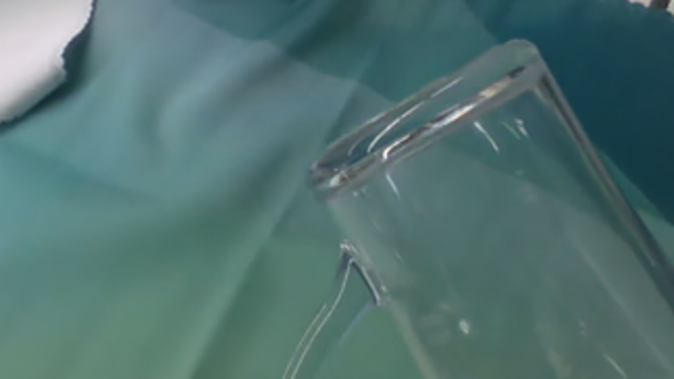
1. How far apart are the spot at pixel (x=186, y=275) and the spot at pixel (x=159, y=115) in real space, point to point (millimeters)? No need to be exact. Answer in JSON.
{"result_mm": 108}
2. Tell me the distance between the spot at pixel (x=525, y=367) and the spot at pixel (x=460, y=123). (Unit: millimeters) No need to be exact. Answer in JSON.
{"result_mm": 123}
3. For this image, is the spot at pixel (x=294, y=157) less than 800 mm away from the camera? Answer in JSON.
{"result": true}
4. distance from camera to the spot at pixel (x=229, y=255) (millimeters)? No need to be exact. Answer in JSON.
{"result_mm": 487}
5. how far the spot at pixel (x=294, y=157) from the spot at pixel (x=335, y=348)
(Unit: millimeters) No need to be exact. Answer in JSON.
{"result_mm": 113}
6. How far does the camera sit from the spot at pixel (x=186, y=275) (millimeters)? No need to be exact. Answer in JSON.
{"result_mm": 485}
7. For this image, determine the depth of the spot at pixel (x=159, y=115). (Unit: millimeters) No need to be exact. Answer in JSON.
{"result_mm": 543}
8. depth from camera for the spot at pixel (x=335, y=348)
(Unit: millimeters) No need to be exact. Answer in JSON.
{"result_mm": 451}
